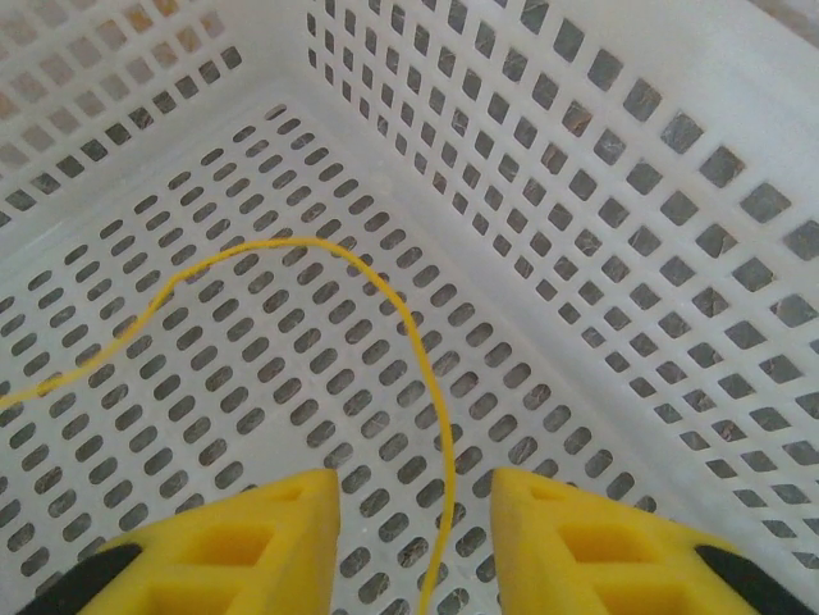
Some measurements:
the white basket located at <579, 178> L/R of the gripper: right
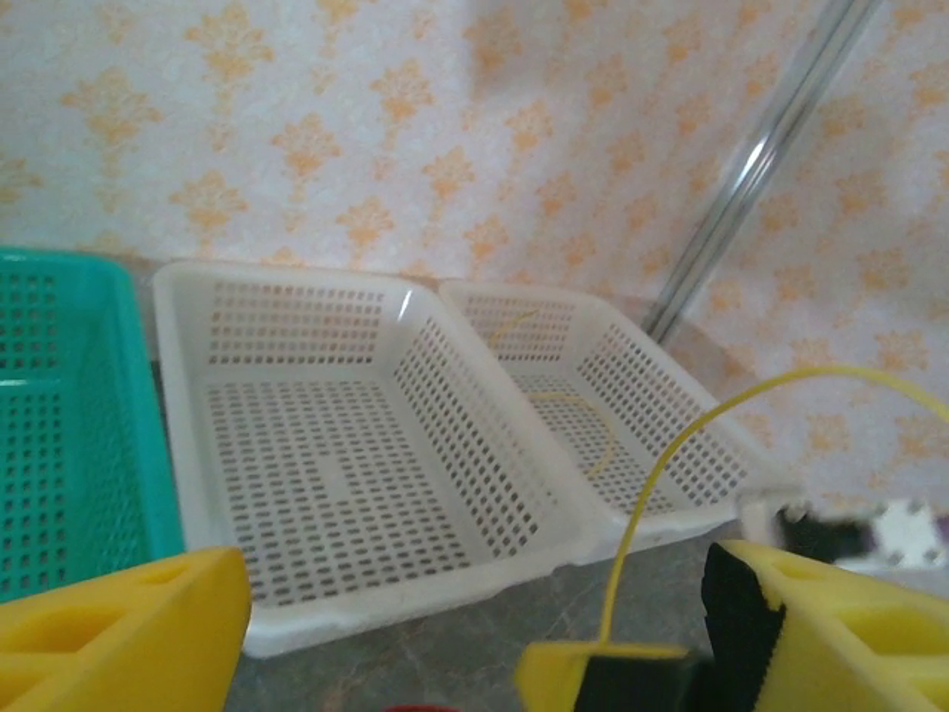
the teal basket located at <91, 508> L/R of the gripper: left
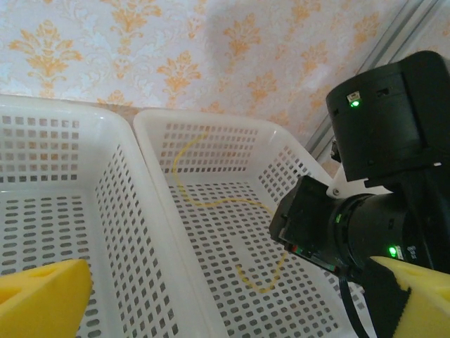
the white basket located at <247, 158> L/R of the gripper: right
